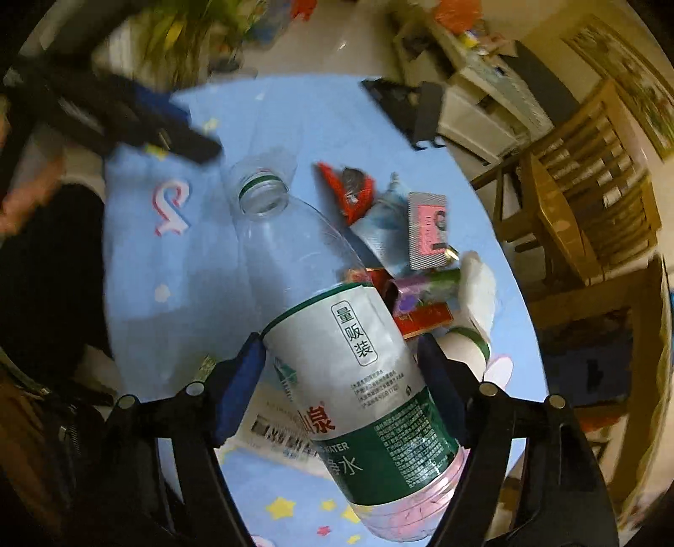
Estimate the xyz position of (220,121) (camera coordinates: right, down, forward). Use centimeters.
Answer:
(-12.4, -15.4, 21.5)

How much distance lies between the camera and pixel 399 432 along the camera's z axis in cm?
7.7

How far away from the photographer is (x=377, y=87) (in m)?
0.32

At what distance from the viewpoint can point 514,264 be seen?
1.10 m

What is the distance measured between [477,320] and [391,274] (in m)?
0.09

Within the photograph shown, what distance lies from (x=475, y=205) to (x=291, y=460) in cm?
37.0

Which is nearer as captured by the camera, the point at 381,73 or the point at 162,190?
the point at 162,190

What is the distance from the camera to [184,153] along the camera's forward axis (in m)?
0.11

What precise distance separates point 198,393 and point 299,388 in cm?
3.9

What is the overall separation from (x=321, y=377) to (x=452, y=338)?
0.14m

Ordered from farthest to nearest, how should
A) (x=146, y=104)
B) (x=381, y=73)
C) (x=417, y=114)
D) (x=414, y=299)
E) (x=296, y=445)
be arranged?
(x=381, y=73)
(x=417, y=114)
(x=414, y=299)
(x=296, y=445)
(x=146, y=104)

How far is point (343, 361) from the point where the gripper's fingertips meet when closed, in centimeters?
4.0

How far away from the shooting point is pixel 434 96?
10.95 inches

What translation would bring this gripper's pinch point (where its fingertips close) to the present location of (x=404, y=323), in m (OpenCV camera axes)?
(0.050, 0.007, 0.072)

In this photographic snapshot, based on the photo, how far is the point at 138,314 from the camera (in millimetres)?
145

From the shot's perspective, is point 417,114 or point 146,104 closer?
point 146,104

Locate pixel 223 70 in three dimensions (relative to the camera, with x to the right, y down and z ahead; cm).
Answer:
(-49.9, -86.1, 77.7)

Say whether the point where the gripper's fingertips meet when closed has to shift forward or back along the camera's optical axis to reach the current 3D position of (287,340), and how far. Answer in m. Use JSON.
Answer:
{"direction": "back", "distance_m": 0.032}

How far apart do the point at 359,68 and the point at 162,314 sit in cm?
153.5

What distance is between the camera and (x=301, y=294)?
4.09 inches

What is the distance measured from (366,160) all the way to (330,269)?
20.2 centimetres

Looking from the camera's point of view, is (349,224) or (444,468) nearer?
(444,468)

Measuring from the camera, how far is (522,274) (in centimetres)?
111.6

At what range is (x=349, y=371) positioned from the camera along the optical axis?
0.288 feet

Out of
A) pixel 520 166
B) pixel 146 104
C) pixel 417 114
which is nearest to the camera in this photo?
pixel 146 104

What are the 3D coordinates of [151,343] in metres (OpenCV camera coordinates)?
(-0.136, 0.052, 0.144)

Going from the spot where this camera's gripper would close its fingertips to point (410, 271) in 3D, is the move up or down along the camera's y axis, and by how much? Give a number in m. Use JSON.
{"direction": "up", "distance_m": 0.036}
